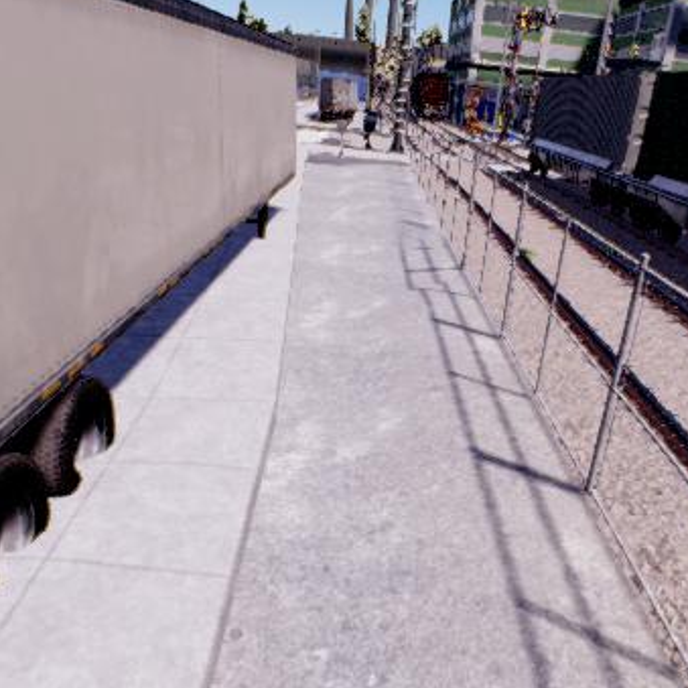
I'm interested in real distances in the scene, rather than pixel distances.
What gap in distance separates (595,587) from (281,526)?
2.68 m

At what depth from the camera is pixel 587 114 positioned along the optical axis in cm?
2236

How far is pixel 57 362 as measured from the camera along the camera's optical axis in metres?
4.96

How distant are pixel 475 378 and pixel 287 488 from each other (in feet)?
10.1

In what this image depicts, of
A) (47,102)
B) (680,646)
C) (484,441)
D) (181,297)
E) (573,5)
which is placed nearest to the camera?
(680,646)

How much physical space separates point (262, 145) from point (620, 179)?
36.4ft

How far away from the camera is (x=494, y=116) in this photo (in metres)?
59.1

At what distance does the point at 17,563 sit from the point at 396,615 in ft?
8.49

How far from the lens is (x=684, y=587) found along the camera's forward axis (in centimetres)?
439

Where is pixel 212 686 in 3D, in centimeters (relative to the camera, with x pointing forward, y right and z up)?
(408, -83, -220)

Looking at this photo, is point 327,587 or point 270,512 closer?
point 327,587

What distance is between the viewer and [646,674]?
12.4ft

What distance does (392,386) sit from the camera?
8.23m

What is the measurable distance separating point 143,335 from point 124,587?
4678mm

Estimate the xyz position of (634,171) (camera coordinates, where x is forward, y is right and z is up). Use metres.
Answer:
(17.60, 8.07, 4.73)

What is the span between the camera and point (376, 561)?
17.0ft

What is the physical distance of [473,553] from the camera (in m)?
4.92

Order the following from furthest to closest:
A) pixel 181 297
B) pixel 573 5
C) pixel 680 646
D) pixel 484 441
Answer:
pixel 573 5
pixel 181 297
pixel 484 441
pixel 680 646

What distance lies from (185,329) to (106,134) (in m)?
3.48

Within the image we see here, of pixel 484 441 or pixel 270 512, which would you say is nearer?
pixel 270 512

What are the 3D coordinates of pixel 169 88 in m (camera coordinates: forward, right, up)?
(7.15, -1.72, 2.57)

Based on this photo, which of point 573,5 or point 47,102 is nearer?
point 47,102

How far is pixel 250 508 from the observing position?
528cm
